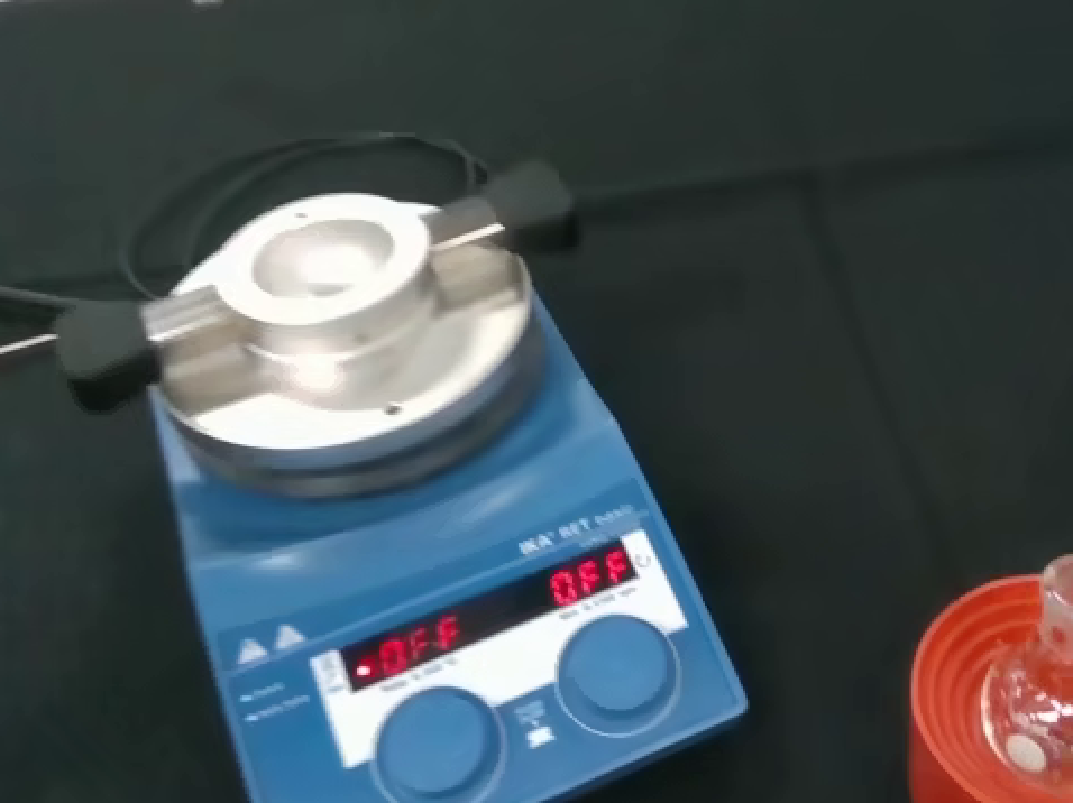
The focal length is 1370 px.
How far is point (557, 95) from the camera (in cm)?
80.6
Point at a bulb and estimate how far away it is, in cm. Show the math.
Location: (1065, 714)
Opposite edges: (1062, 559), (1062, 788)
Size in the image = 788 - 559 = 229 px
Real size ≈ 7.2 cm
Depth = focal length * real size / size in the image = 1370 * 7.2 / 229 = 43.1 cm
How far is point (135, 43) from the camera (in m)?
0.88
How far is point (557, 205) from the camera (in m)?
0.52
